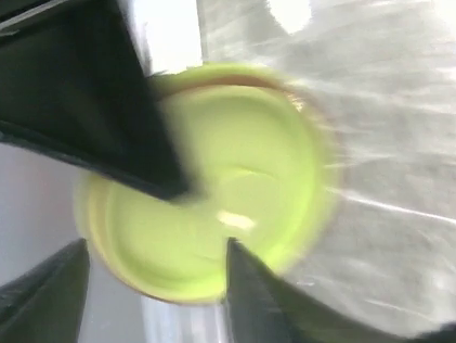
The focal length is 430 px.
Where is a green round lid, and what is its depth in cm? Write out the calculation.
Location: (257, 153)
Endpoints: (138, 290), (288, 94)
Span in pixels = √((288 − 138)² + (290 − 94)²) = 247 px
True span ≈ 10.8 cm
Distance from the camera = focal length × true span ÷ span in pixels = 430 × 10.8 ÷ 247 = 18.8 cm
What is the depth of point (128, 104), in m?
0.150
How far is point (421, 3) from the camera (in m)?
0.317
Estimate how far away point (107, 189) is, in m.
0.174
